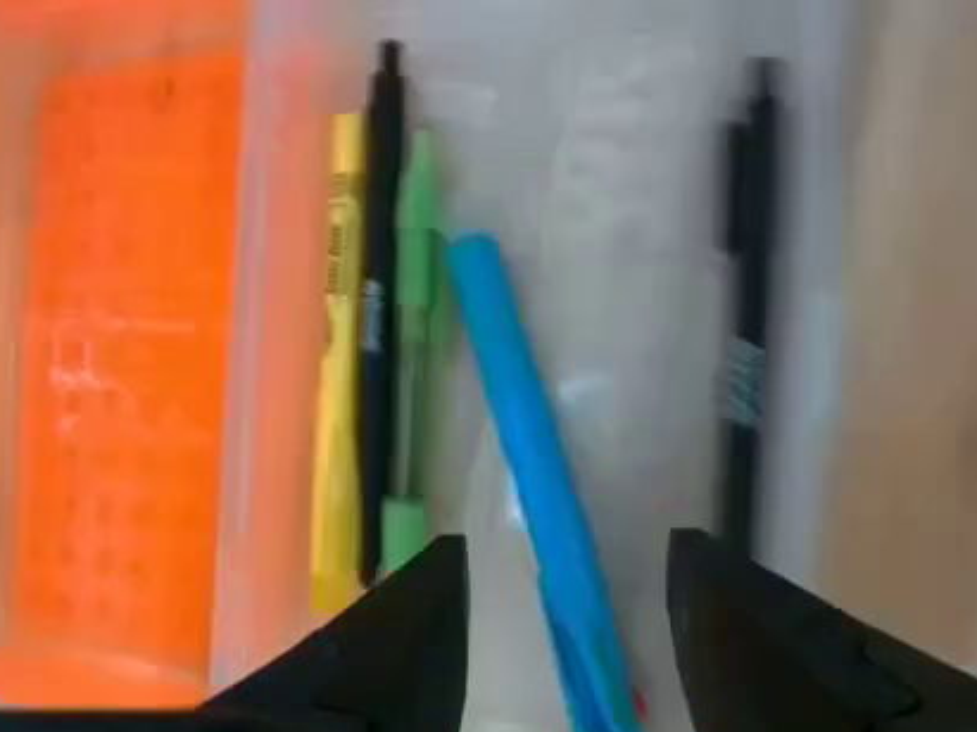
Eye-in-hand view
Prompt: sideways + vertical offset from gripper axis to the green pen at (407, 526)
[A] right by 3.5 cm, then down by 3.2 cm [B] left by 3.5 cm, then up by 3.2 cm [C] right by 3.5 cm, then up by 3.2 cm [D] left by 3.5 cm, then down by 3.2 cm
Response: D

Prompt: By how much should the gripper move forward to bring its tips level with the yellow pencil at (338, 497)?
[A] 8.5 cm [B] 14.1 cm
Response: A

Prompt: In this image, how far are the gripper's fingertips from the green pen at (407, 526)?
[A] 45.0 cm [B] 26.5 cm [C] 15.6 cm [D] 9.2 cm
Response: D

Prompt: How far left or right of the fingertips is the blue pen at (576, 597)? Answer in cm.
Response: right by 0.6 cm

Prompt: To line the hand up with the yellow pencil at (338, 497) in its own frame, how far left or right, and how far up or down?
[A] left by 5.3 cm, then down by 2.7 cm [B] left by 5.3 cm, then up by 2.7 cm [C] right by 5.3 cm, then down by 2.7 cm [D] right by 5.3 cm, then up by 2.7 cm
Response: A

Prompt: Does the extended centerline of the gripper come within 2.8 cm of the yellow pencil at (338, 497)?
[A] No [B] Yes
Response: A

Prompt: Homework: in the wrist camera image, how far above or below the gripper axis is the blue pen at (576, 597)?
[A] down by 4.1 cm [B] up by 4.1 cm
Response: A

